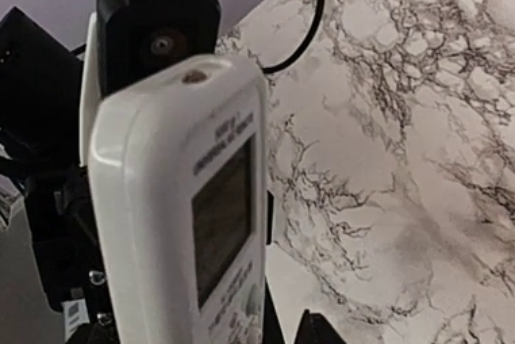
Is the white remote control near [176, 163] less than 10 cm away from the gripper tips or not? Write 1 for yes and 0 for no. 1
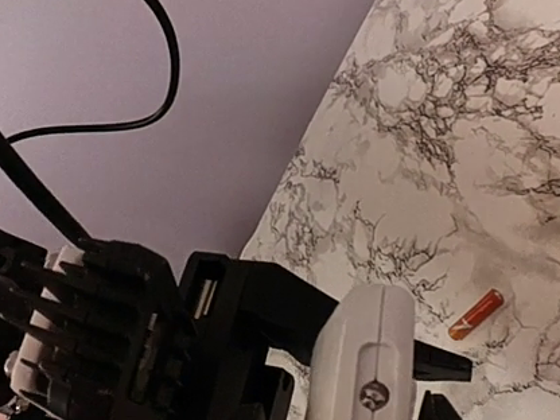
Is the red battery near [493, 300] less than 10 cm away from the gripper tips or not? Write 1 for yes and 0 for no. 0
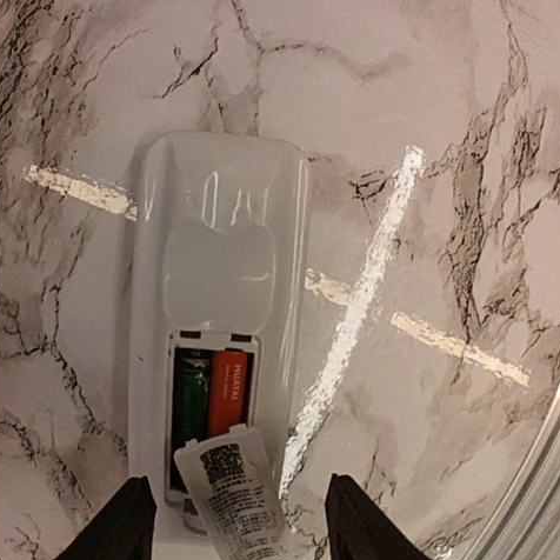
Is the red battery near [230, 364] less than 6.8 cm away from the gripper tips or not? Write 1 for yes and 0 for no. 1
